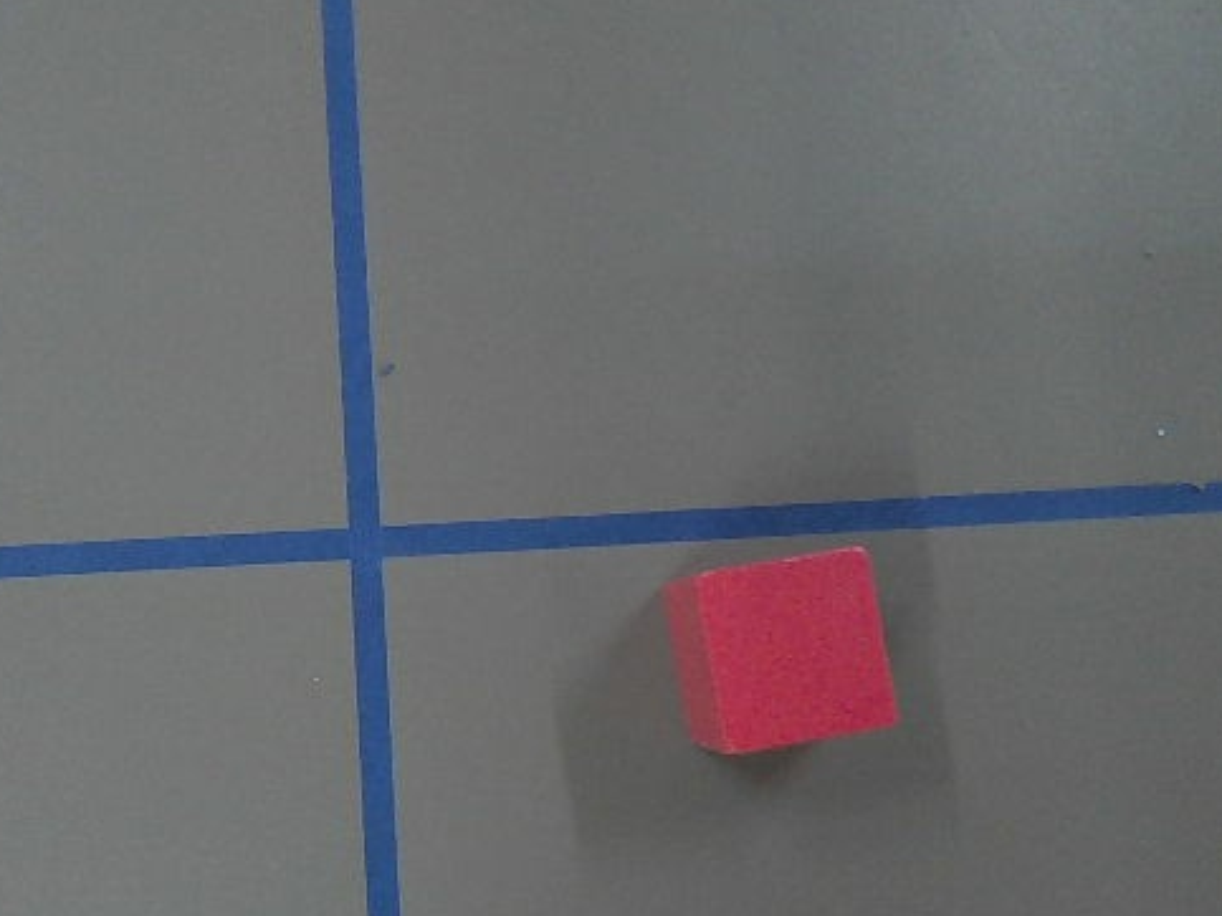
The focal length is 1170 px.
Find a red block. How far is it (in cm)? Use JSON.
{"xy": [777, 638], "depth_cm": 32.5}
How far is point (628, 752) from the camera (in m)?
0.372
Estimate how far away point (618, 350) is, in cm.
37.9
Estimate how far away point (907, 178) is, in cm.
38.4
